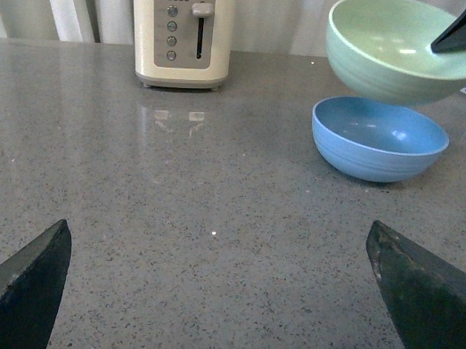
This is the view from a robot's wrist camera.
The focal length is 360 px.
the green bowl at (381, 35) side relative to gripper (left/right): Right
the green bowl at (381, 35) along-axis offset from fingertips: 0.325 metres
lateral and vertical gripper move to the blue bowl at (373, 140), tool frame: Right by 0.221 metres, down by 0.124 metres
